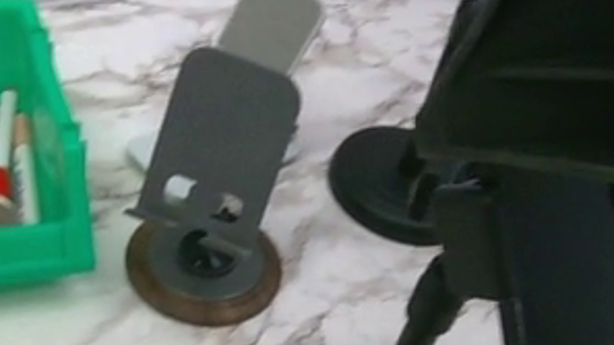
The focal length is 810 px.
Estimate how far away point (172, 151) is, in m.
0.432
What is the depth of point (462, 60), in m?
0.215
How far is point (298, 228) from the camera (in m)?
0.538
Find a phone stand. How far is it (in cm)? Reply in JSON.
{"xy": [216, 122], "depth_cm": 42.7}
